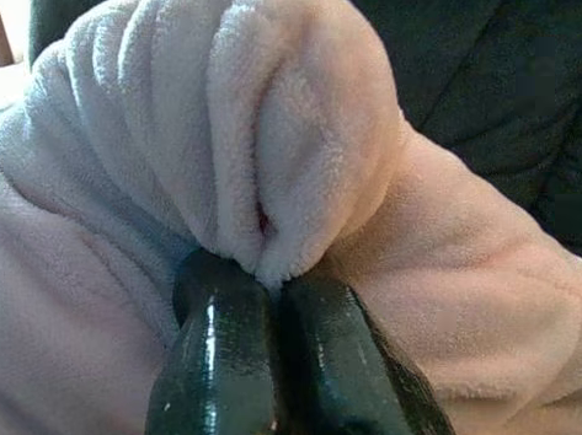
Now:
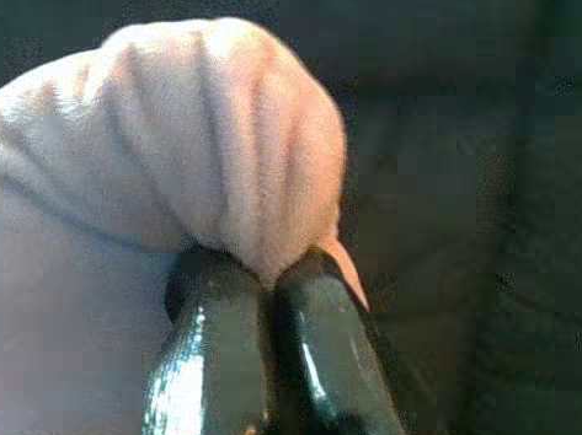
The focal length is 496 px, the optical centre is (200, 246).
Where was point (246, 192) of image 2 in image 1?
moved
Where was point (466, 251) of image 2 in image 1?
[545, 116]
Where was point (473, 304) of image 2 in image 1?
[541, 167]
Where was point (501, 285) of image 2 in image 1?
[570, 151]
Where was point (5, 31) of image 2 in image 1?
out of view
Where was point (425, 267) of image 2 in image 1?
[505, 126]
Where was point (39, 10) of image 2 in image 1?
out of view
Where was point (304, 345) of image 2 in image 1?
on the gripper
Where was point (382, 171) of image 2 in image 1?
[484, 36]
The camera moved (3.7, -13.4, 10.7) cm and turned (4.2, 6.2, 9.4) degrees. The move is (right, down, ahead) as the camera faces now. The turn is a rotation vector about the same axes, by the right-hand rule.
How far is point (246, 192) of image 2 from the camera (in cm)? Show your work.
Same point in image 1: it moved, so can't triangulate
Depth by eye ≈ 8.0 cm
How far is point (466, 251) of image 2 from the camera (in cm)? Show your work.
Same point in image 1: (545, 116)
Lens distortion: small
Without the rotation = (545, 116) rotated by (-4.2, -6.2, -9.4) degrees = (445, 115)
Shift in y = 115 - 251 = -136 px
Pixels from centre = 115 - 246 = -131 px
Depth = (focal length · move down - pixels from centre · move ahead) / shift = (496 · (-13.4) - (-131) · 10.7) / (-136) = (-6646.4 - (-1401.7)) / (-136) = -5244.7 / (-136) = 38.6 cm
